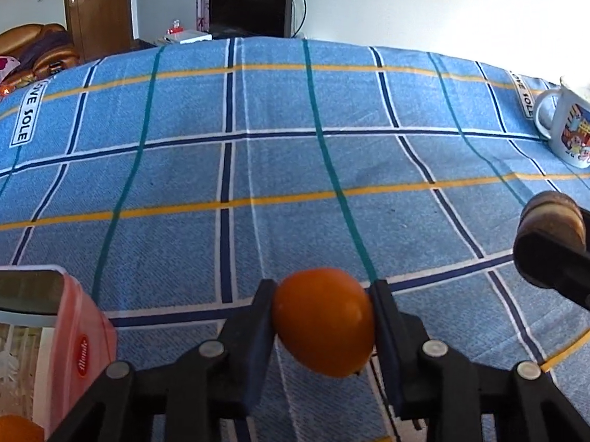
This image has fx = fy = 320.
Would 'it's to the right of the orange fruit seen at x=322, y=311' be a correct hint for locating the printed mug in this photo?
yes
If this photo were placed immediately to the right of another photo, would the printed mug be closer to the join than to this photo's outer edge?
no
If a radar at the camera scanned the scene, which of the orange fruit seen at x=322, y=311 or the printed mug would give the longer echo delay?
the printed mug
With view-space z negative in front of the camera, would the orange fruit seen at x=322, y=311 or the printed mug have a z of greater magnitude? Answer the orange fruit seen at x=322, y=311 or the printed mug.
the printed mug
A scan reads the image's pixels row by row starting from the top. Which does it reach first, the orange fruit seen at x=322, y=311 or the printed mug?
the printed mug
